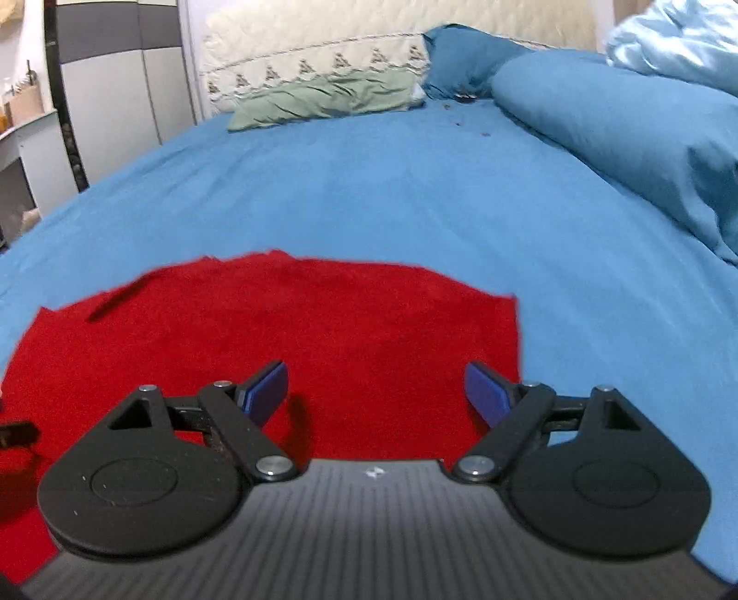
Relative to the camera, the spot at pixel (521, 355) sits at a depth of 16.7 centimetres.
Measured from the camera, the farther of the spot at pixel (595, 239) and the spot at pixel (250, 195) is the spot at pixel (250, 195).
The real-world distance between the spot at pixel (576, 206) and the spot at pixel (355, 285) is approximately 24.1 centimetres.
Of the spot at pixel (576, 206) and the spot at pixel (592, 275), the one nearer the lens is the spot at pixel (592, 275).
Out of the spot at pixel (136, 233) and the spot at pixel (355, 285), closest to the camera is the spot at pixel (355, 285).
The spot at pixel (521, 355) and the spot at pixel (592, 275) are 10.2 centimetres apart.
